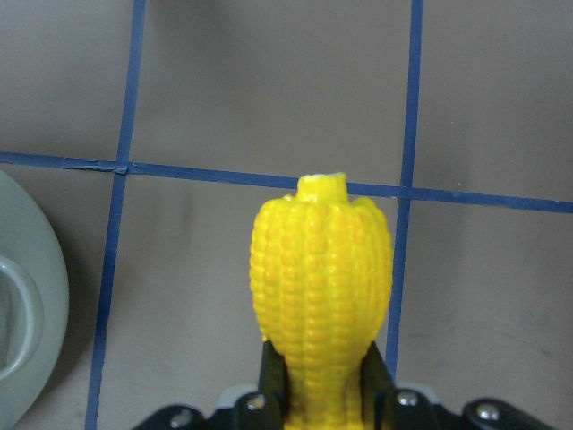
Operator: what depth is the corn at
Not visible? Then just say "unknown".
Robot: About 0.126 m from the camera.
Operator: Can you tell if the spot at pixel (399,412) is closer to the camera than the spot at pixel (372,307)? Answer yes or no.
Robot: yes
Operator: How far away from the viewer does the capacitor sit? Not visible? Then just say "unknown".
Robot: unknown
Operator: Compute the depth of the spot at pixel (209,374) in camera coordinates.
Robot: I'd estimate 0.344 m.
